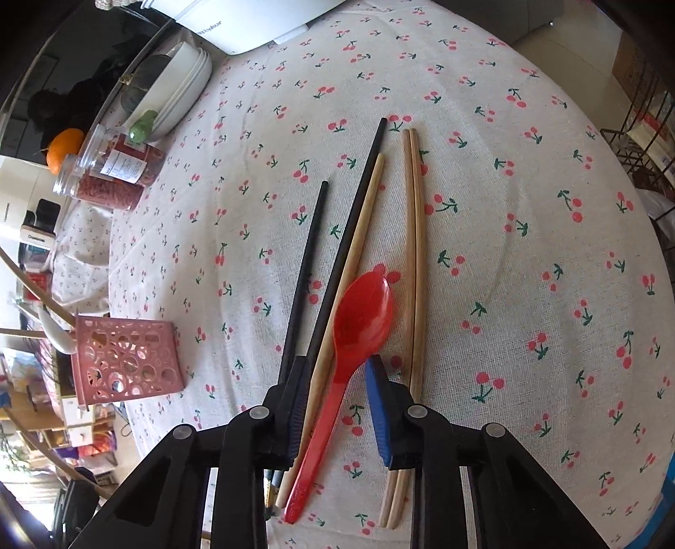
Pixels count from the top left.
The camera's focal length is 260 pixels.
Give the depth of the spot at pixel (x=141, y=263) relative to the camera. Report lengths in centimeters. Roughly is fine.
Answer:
24
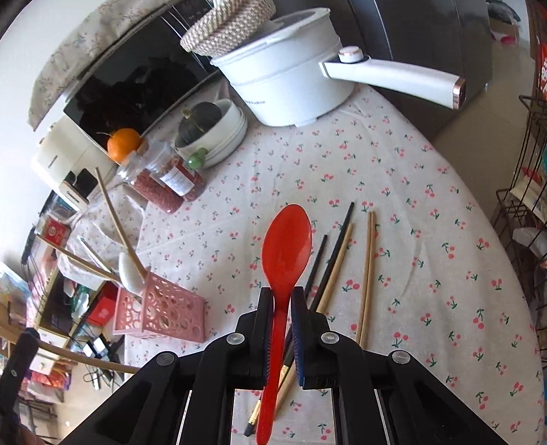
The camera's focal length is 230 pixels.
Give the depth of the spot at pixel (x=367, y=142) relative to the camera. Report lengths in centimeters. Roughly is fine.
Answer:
30
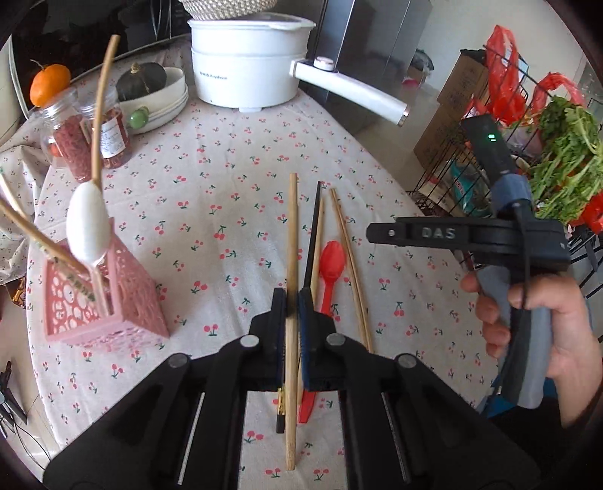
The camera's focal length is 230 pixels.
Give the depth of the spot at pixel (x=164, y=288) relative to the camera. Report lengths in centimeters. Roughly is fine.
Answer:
20
